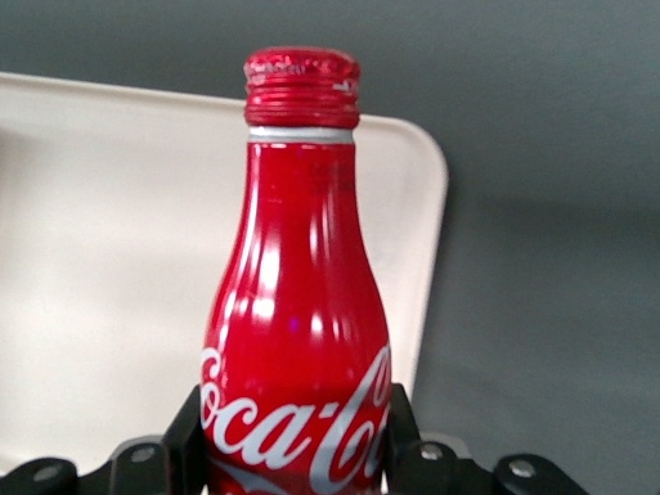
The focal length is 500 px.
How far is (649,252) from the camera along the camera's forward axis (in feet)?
0.88

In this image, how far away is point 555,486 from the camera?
0.311 feet

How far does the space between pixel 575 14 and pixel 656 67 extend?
0.05 metres

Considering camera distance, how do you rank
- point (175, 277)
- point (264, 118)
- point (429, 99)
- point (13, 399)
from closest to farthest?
point (264, 118) → point (429, 99) → point (175, 277) → point (13, 399)

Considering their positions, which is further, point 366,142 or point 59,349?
point 59,349

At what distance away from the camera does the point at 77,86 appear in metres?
0.32

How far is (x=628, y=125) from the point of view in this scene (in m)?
0.27

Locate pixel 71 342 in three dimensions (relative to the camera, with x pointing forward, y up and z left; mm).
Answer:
(323, -63, 170)

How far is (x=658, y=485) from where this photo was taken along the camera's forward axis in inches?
10.72

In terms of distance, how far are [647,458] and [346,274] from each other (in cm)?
25.2

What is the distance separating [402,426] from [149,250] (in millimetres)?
236

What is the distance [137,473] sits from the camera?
10.0cm

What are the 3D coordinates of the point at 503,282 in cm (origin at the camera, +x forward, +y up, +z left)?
(28.2, -2.0, -9.8)

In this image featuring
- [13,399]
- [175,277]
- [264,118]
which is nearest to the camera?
[264,118]

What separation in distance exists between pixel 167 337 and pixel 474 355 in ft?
0.61

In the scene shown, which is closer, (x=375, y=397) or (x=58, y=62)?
(x=375, y=397)

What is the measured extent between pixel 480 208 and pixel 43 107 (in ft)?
0.94

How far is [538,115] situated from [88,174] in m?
0.28

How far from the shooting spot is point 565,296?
277 millimetres

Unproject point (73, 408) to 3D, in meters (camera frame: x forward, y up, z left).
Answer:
(0.324, -0.106, 0.169)

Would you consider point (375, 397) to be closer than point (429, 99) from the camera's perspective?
Yes

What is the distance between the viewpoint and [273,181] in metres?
0.12

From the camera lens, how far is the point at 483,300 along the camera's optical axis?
0.28m
